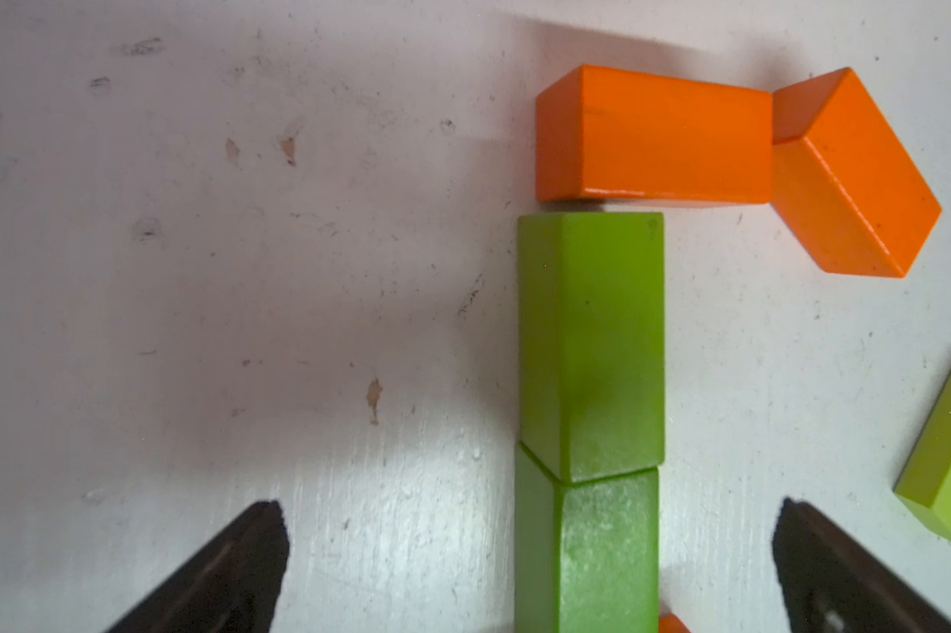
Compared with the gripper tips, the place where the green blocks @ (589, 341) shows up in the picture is higher.
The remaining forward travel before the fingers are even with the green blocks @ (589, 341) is 3.6 centimetres.
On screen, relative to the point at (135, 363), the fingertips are lower.
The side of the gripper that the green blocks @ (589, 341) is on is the right.
